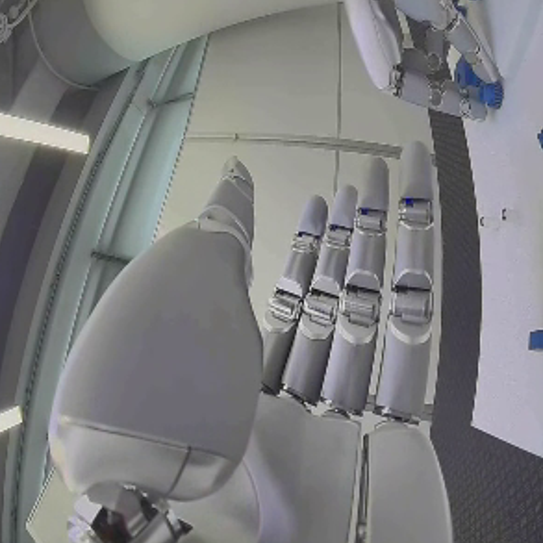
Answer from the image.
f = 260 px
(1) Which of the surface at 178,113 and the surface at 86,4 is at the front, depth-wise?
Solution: surface at 86,4
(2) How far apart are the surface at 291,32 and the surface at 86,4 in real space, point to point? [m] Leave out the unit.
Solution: 1.32
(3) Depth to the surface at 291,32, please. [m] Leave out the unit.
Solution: 1.30
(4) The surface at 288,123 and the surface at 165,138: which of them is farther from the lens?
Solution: surface at 165,138
